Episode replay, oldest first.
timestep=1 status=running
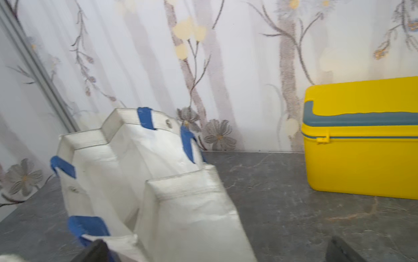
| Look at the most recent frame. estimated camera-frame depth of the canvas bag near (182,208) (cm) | 24.5 |
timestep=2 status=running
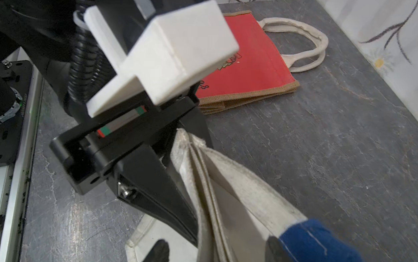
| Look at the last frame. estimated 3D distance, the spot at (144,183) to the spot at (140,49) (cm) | 7.7 |
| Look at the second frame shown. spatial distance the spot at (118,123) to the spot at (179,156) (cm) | 4.3 |
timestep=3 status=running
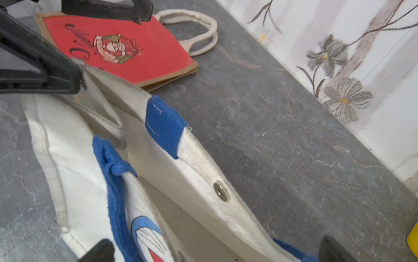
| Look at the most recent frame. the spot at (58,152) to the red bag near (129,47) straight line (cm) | 37.2 |
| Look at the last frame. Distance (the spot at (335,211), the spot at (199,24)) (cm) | 54.1 |
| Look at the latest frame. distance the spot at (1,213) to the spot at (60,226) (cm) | 8.7 |
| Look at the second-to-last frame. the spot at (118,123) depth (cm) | 14.0 |
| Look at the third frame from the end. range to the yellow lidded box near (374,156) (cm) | 37.1 |
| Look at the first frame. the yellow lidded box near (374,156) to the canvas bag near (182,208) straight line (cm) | 32.9 |
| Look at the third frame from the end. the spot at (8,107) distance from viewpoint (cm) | 72.8 |
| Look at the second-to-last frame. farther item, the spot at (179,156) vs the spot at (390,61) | spot at (390,61) |
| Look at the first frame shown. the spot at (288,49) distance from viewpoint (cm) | 48.5 |
